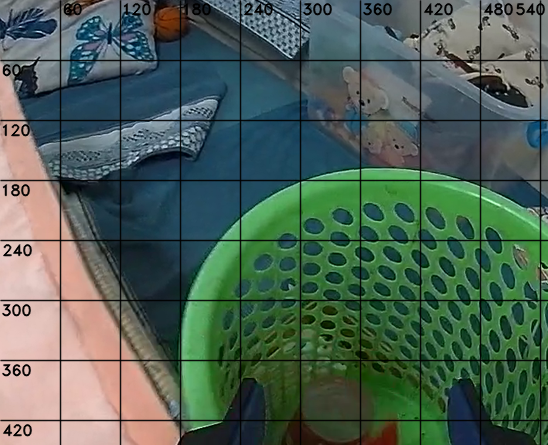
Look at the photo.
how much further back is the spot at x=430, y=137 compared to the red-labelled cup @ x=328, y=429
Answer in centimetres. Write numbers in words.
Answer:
Thirty-four centimetres
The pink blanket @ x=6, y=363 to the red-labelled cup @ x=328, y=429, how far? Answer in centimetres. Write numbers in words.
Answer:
Twenty-two centimetres
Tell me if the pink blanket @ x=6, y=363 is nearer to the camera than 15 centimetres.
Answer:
No
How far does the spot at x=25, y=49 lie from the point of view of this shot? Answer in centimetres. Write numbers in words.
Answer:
Ninety centimetres
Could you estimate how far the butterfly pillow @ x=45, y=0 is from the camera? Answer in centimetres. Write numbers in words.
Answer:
Ninety-two centimetres
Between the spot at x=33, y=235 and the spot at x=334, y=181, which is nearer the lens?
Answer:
The spot at x=33, y=235
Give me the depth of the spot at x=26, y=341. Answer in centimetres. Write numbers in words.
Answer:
Twenty-one centimetres
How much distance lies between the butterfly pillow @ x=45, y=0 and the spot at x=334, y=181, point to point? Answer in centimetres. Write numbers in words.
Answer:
Ninety-six centimetres
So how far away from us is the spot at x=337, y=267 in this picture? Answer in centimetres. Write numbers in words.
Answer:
Thirty-six centimetres
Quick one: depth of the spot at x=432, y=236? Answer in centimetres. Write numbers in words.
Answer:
Thirty-four centimetres
